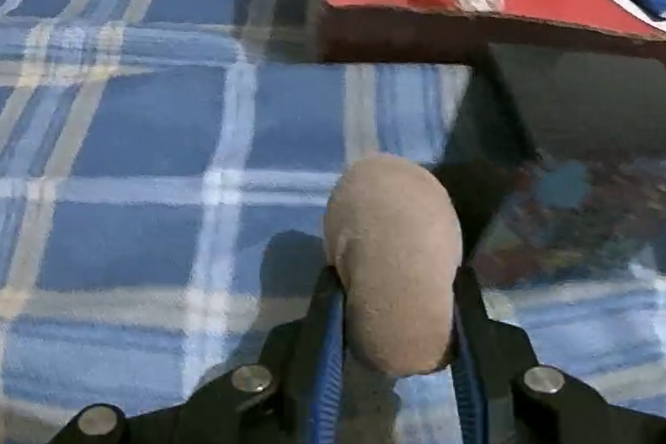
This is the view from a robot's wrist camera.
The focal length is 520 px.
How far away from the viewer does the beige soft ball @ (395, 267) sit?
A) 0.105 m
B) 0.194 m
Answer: A
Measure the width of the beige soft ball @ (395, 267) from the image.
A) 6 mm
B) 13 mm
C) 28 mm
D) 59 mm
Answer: C
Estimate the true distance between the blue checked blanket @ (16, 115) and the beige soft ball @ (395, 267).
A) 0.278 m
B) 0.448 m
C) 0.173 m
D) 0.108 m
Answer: C
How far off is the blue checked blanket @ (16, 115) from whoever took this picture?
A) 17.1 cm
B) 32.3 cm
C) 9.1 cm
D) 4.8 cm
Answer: A
